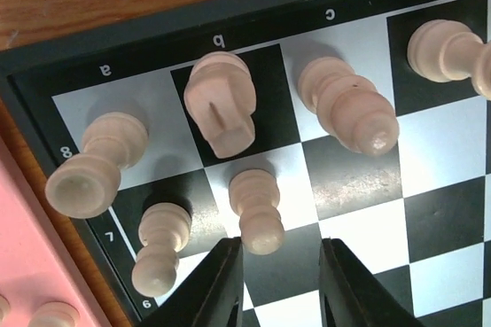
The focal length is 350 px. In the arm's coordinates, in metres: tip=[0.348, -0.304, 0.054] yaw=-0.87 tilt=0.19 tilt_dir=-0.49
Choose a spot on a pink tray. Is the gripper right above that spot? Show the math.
Pink tray: pixel (40, 274)
Going straight down, the gripper lands at: (270, 210)
Offset right in the image ≈ -0.086 m
Offset up in the image ≈ -0.029 m
Image right, in the arm's axes = (cos(yaw), sin(yaw)) = (cos(-0.87), sin(-0.87)) = (0.645, -0.764)
Image up, in the arm's axes = (-sin(yaw), cos(yaw)) = (0.764, 0.645)
Move = offset right × image right + offset up × image up = -0.086 × (0.645, -0.764) + (-0.029) × (0.764, 0.645) = (-0.078, 0.047) m
New position = tip + move = (0.348, -0.304) + (-0.078, 0.047) = (0.270, -0.257) m
Length of the move = √((-0.078)² + 0.047²) = 0.091 m
Lined up (within 0.02 m)? 0.091 ≥ 0.02, so no
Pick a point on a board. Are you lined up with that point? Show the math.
Board: pixel (455, 216)
Going straight down, the gripper lands at: (270, 210)
Offset right in the image ≈ 0.070 m
Offset up in the image ≈ -0.010 m
Image right, in the arm's axes = (cos(yaw), sin(yaw)) = (cos(-0.87), sin(-0.87)) = (0.645, -0.764)
Image up, in the arm's axes = (-sin(yaw), cos(yaw)) = (0.764, 0.645)
Move = offset right × image right + offset up × image up = 0.070 × (0.645, -0.764) + (-0.010) × (0.764, 0.645) = (0.038, -0.060) m
New position = tip + move = (0.348, -0.304) + (0.038, -0.060) = (0.386, -0.364) m
Length of the move = √(0.038² + (-0.060)²) = 0.071 m
Lined up (within 0.02 m)? 0.071 ≥ 0.02, so no
